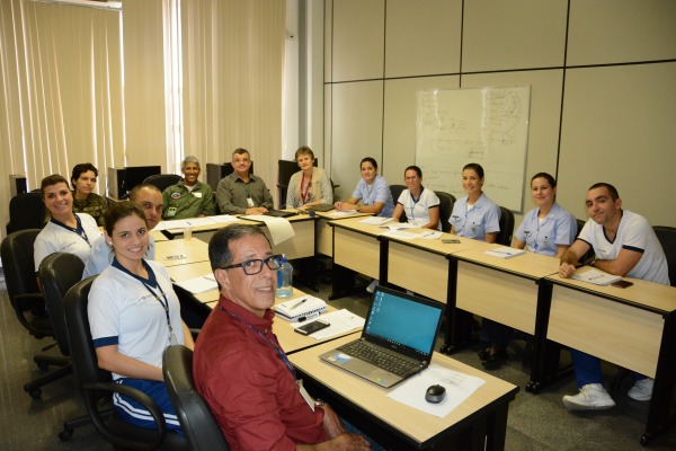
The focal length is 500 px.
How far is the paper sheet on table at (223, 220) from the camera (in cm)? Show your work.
Edge pixels: (204, 217), (237, 217)
Real size across the view ≈ 30.9 cm
Apparent size = 237 - 204 = 33 px
Depth = focal length · real size / apparent size = 500 · 30.9 / 33 = 468.2 cm
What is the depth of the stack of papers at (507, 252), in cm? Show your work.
Edge pixels: (484, 252), (525, 250)
Real size across the view ≈ 28.7 cm
Apparent size = √((525 - 484)² + (252 - 250)²) = 41 px
Depth = focal length · real size / apparent size = 500 · 28.7 / 41 = 350.0 cm
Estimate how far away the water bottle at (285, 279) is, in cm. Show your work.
Edge pixels: (283, 255), (282, 298)
Real size across the view ≈ 22.7 cm
Apparent size = √((283 - 282)² + (298 - 255)²) = 43 px
Depth = focal length · real size / apparent size = 500 · 22.7 / 43 = 264.0 cm
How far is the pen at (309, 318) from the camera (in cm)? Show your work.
Edge pixels: (297, 320), (319, 313)
Real size across the view ≈ 10.9 cm
Apparent size = √((319 - 297)² + (320 - 313)²) = 23 px
Depth = focal length · real size / apparent size = 500 · 10.9 / 23 = 237.0 cm
